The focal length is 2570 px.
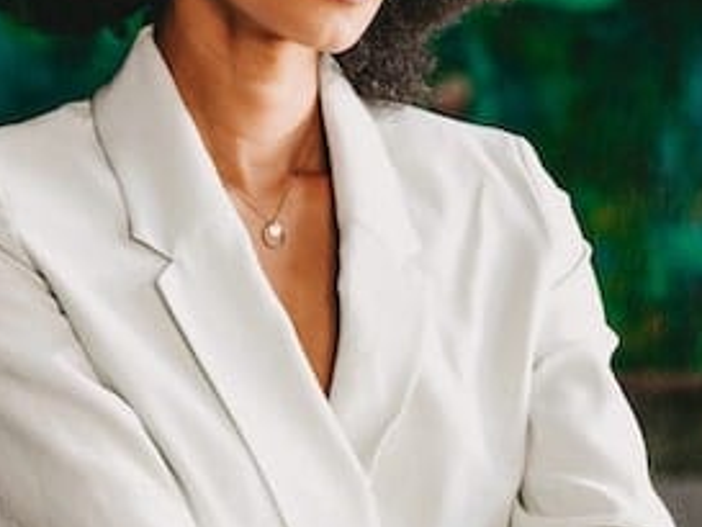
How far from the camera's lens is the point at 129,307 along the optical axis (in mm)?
1615

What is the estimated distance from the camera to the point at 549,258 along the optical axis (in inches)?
70.4

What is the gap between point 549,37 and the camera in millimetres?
3143

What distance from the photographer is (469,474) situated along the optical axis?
169cm

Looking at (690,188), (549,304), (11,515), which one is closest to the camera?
(11,515)

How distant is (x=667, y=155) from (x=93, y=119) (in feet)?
4.90

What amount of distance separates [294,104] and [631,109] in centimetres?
138

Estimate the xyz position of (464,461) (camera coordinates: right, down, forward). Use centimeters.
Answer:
(7, 13, 169)

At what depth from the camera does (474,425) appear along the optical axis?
1712mm

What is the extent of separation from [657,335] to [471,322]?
1405mm

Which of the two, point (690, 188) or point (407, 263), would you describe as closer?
point (407, 263)

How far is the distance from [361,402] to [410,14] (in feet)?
1.51

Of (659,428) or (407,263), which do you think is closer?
(407,263)

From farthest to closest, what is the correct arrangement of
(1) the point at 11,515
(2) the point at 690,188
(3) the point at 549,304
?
(2) the point at 690,188 > (3) the point at 549,304 > (1) the point at 11,515

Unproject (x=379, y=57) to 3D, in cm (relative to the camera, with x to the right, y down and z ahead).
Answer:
(2, -16, 198)

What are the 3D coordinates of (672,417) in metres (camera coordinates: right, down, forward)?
(0.39, 0.19, 3.13)

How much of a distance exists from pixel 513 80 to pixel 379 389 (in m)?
1.52

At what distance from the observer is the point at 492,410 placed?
5.69 feet

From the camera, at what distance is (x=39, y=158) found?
5.52 feet

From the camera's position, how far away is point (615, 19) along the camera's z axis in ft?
10.3

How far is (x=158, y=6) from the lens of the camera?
1.91 metres

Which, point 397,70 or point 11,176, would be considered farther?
point 397,70

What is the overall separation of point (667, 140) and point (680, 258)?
0.14 metres
